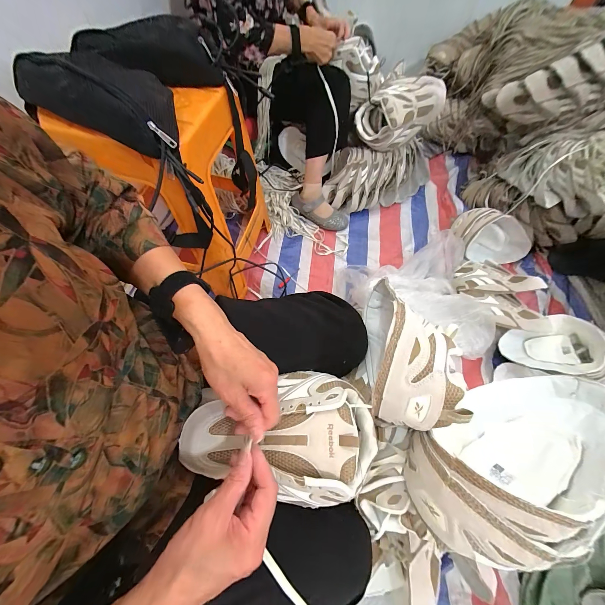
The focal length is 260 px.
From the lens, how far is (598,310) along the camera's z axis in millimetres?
925

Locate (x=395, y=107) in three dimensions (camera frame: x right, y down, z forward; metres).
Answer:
(0.288, -0.605, 0.812)

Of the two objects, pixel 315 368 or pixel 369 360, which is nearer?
pixel 315 368

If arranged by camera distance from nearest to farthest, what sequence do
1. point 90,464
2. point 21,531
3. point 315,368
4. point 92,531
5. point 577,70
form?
1. point 21,531
2. point 90,464
3. point 92,531
4. point 315,368
5. point 577,70

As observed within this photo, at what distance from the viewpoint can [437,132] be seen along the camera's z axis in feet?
3.867

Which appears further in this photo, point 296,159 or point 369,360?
point 296,159

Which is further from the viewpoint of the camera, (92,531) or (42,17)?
(42,17)

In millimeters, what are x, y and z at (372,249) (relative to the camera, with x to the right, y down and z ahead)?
(262, -198, 976)

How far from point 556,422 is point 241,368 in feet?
1.287

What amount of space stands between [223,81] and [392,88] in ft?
1.989

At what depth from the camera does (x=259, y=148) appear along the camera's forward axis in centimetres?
99.9

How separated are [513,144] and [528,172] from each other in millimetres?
300

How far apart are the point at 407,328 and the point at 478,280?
68.4 centimetres

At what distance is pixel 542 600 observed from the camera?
1.799 ft

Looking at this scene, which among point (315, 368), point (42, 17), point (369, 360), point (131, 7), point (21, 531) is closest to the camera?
point (21, 531)

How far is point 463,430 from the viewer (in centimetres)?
34.9

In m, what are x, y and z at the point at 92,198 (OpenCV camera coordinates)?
(-0.210, -0.104, 0.261)

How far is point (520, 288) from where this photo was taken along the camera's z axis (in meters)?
0.736

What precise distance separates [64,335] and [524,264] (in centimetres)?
130.0

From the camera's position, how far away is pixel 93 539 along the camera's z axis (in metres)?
0.226

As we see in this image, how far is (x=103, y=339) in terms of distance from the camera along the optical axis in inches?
7.73

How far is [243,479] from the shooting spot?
249 millimetres

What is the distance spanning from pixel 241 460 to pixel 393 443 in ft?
0.683
